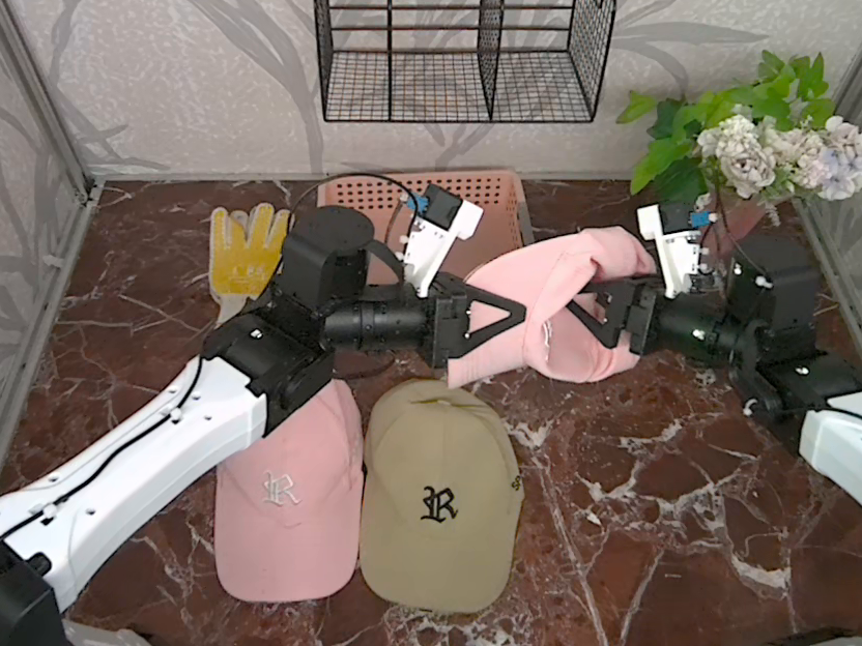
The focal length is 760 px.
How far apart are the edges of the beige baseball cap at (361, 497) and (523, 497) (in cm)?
18.7
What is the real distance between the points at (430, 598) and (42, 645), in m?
0.49
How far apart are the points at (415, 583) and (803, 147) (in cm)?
65.6
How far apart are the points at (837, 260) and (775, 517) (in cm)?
47.9
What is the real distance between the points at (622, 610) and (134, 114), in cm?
94.9
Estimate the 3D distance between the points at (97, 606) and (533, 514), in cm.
49.0
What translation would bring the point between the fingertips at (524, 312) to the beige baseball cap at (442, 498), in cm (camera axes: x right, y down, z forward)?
-6.8, 21.6, 14.4
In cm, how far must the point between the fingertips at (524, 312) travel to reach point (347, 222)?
19.5
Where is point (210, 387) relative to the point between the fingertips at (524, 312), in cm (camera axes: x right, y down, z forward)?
-24.3, 4.0, -15.2
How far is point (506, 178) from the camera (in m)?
1.14
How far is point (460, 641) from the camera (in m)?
0.80
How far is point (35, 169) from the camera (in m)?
1.15
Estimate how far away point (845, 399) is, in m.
0.58
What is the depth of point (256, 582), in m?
0.82
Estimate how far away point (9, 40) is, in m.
1.03
